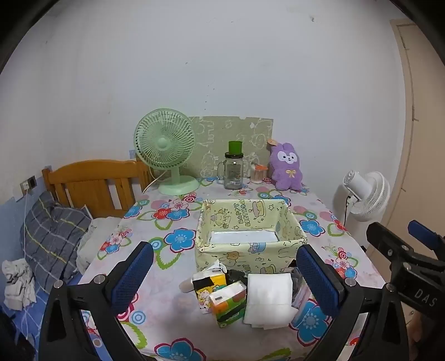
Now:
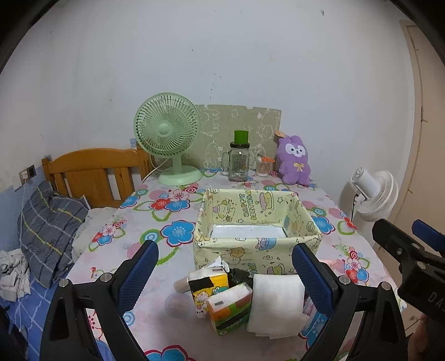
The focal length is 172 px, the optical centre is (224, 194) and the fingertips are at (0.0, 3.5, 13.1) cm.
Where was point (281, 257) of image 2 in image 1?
[272, 259]
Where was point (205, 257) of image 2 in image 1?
[206, 260]
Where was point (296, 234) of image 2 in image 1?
[286, 238]
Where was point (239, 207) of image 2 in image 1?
[234, 215]
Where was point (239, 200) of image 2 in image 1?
[234, 209]
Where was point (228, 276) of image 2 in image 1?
[226, 276]
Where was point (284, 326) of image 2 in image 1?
[275, 318]
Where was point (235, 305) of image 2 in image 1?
[232, 299]
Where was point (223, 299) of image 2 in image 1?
[222, 295]
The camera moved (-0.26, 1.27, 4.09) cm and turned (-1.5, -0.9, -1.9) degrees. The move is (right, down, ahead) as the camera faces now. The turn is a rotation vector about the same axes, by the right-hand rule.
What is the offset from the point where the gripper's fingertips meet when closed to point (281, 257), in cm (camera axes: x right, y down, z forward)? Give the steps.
In image 1: (272, 259)
Lens distortion: small
Without the rotation = (272, 259) rotated by (1.5, 0.9, 1.9) degrees = (272, 256)
Parallax in x = 272 - 281 = -9 px, too small to triangulate
Depth ≈ 24.3 cm
Right of the camera ≈ 8.9 cm
Down from the camera ≈ 9.8 cm
Offset = (right, down, depth) - fingertips = (8.9, 9.8, 24.3) - (0.0, 3.5, 13.1) = (8.9, 6.3, 11.2) cm
Between the fingers? no
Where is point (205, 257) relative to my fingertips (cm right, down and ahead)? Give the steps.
In image 1: (206, 260)
Lens distortion: small
Without the rotation = (206, 260) rotated by (1.5, 0.9, 1.9) degrees = (207, 254)
Parallax in y = 254 - 257 = -3 px, too small to triangulate
Depth ≈ 23.9 cm
Right of the camera ≈ -2.7 cm
Down from the camera ≈ 9.2 cm
Offset = (right, down, depth) - fingertips = (-2.7, 9.2, 23.9) - (0.0, 3.5, 13.1) = (-2.7, 5.7, 10.8) cm
Between the fingers? no
